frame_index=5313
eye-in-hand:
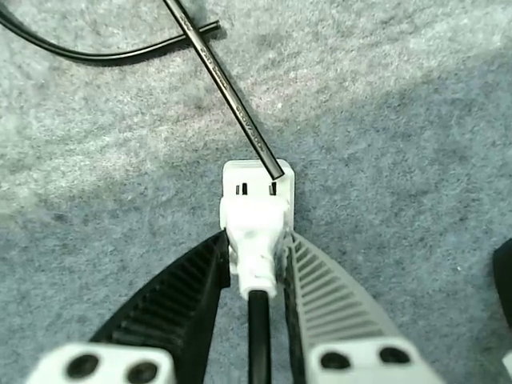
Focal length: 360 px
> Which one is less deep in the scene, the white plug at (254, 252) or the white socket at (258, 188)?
The white plug
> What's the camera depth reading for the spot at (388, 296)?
~19.1 cm
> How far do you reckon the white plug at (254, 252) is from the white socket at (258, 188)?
~3.1 cm
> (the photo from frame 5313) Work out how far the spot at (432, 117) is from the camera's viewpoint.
~16.6 cm
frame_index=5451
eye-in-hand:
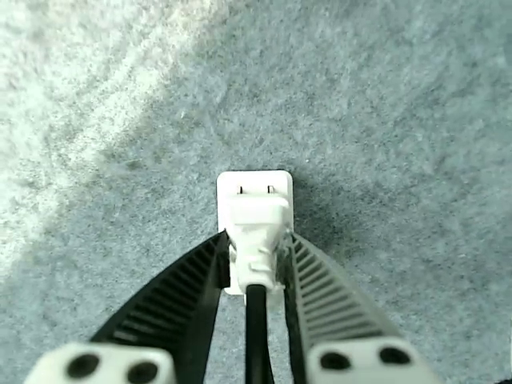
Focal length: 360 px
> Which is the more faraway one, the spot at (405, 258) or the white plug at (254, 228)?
The spot at (405, 258)
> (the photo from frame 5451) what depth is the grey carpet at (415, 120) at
~10.5 cm
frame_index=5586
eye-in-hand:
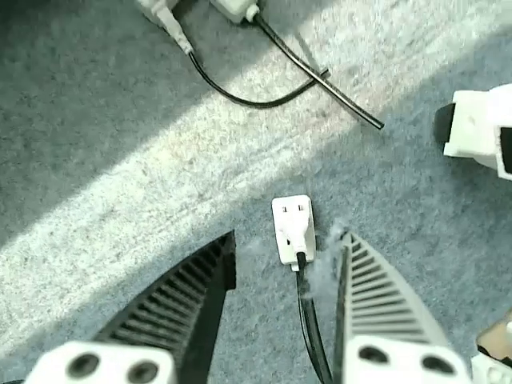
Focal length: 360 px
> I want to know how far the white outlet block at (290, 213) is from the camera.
~27.9 cm
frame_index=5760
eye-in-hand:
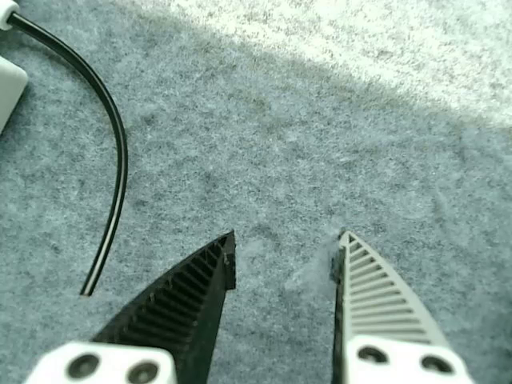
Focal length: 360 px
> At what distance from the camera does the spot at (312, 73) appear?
~15.5 cm
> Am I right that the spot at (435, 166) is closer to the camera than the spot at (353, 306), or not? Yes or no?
No
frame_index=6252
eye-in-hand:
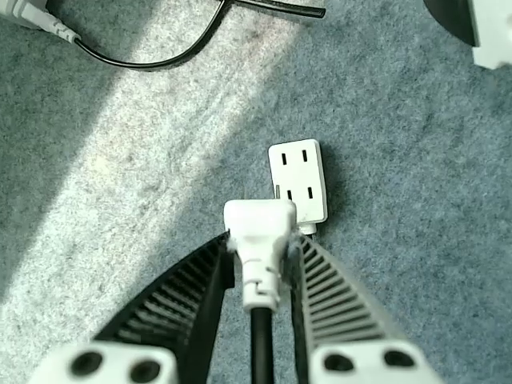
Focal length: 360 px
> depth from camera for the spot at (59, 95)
~25.0 cm
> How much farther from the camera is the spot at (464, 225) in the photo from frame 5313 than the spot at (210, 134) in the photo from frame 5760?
2.8 cm
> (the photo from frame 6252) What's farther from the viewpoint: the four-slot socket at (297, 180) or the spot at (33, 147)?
The spot at (33, 147)
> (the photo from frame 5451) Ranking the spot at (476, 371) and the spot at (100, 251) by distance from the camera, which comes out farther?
The spot at (476, 371)
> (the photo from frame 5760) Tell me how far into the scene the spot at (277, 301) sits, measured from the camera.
~15.7 cm
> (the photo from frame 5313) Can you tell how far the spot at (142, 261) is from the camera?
~17.7 cm
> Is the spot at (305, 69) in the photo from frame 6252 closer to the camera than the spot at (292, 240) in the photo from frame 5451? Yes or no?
No
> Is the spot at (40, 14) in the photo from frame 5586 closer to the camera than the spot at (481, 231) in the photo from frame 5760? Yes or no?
No
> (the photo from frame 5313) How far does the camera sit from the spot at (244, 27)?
~15.1 cm
